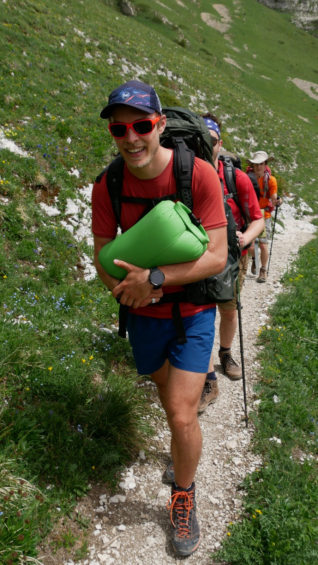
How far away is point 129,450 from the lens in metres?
4.04

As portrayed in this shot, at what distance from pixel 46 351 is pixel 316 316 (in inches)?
205

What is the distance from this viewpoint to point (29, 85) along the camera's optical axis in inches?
468

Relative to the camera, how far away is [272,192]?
10125mm

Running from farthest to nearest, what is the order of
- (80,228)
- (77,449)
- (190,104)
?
(190,104) > (80,228) > (77,449)

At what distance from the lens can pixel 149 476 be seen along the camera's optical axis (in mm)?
3953

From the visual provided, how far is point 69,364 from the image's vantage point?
438cm

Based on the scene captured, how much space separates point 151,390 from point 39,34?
61.7 ft

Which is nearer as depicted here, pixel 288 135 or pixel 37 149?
pixel 37 149

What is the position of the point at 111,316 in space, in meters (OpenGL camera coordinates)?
(-0.80, -0.58, -6.17)

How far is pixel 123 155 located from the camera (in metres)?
2.88

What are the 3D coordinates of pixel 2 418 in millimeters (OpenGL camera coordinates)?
(-1456, -1264, -3375)

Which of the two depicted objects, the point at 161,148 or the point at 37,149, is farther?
the point at 37,149

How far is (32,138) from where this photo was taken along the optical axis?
9297 millimetres

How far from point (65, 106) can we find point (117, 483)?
40.0ft

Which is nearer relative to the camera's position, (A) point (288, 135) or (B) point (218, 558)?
(B) point (218, 558)

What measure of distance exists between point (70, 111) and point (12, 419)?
11.4 meters

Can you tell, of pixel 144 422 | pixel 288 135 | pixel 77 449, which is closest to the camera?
pixel 77 449

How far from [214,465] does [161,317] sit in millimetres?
2167

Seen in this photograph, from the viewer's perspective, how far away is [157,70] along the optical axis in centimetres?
2572

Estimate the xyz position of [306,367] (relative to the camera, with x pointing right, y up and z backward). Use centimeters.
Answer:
(236, -135, -579)

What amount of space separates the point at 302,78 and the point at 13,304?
89208 millimetres

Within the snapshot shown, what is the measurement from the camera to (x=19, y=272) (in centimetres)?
579
